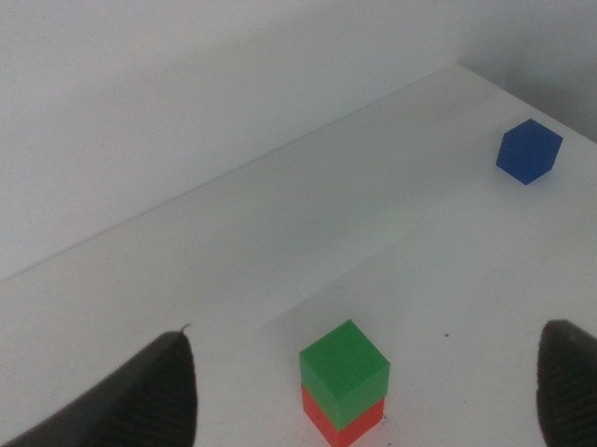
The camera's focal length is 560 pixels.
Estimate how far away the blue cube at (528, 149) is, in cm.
65.8
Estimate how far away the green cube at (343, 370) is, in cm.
46.1
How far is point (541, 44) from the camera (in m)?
0.92
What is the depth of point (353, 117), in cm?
81.1
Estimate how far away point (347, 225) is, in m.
0.67
